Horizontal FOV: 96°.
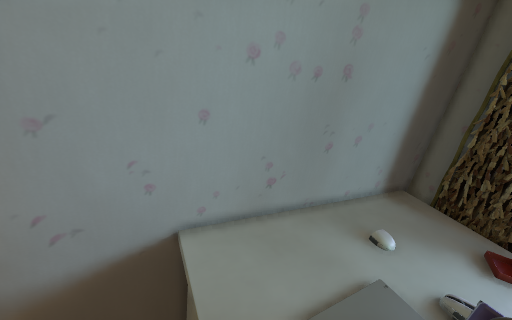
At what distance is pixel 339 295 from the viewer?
0.529 metres

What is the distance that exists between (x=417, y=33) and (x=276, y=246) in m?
0.756

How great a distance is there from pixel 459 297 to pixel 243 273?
1.659 feet

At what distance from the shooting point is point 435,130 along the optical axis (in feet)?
3.222

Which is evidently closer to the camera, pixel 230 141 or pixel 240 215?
pixel 230 141

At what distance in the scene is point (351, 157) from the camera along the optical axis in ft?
2.700

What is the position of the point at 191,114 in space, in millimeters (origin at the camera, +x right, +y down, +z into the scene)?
(-144, -102, 519)

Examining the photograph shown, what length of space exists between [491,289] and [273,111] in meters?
0.739

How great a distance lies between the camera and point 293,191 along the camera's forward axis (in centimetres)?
77.1

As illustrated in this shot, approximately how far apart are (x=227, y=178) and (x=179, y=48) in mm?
332

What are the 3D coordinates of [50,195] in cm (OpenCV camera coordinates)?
(-41.5, 7.2, 46.9)

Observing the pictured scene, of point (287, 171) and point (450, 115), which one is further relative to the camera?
point (450, 115)

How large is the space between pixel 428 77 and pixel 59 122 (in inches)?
41.68

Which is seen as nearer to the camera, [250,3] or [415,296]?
[250,3]

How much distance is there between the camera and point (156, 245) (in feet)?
2.074

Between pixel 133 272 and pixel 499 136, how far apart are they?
1.199 m

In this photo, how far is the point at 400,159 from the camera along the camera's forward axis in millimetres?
964

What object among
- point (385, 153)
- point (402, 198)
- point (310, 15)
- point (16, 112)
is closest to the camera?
point (16, 112)

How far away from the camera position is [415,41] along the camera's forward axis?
711 millimetres

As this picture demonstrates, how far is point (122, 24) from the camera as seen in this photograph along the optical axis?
1.318 feet

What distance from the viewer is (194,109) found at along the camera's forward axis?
51.7cm

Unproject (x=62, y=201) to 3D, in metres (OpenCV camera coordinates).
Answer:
(-0.403, 0.086, 0.484)

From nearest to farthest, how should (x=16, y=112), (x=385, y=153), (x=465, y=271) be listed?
1. (x=16, y=112)
2. (x=465, y=271)
3. (x=385, y=153)
